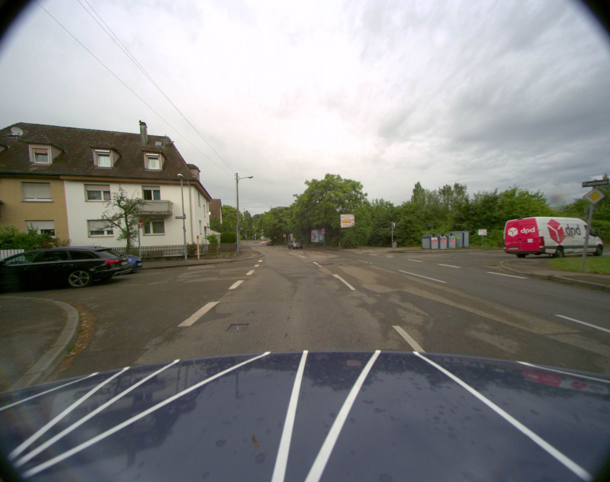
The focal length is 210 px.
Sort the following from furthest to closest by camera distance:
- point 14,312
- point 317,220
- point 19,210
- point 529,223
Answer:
point 317,220, point 19,210, point 529,223, point 14,312

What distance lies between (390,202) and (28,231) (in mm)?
45442

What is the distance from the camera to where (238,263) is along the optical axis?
16.0m

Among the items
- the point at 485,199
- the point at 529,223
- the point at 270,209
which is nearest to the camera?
the point at 529,223

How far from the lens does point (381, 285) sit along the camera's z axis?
7405 mm

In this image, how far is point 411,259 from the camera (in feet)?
51.0

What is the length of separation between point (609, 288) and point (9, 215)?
3205cm

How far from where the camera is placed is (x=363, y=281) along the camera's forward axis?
26.7 ft

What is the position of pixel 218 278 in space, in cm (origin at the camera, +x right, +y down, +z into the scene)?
(-399, 159, 977)

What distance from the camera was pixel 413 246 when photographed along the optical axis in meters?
31.0

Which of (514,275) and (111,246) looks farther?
(111,246)

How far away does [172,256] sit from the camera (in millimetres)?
19036

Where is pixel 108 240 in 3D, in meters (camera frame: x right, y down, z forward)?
(-16.24, -0.23, 17.63)

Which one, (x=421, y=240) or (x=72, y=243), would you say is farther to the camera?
(x=421, y=240)

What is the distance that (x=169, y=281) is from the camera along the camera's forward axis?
9206mm

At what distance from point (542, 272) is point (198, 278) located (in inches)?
579

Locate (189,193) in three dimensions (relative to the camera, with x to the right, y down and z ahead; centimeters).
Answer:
(-1043, -443, 1915)

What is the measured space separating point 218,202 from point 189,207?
34.1 meters

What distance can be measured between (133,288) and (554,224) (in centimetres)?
2260

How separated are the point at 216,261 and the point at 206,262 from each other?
897 mm

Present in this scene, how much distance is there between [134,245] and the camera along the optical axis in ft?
59.5

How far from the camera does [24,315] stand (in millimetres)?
4869

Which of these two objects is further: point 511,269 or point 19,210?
point 19,210
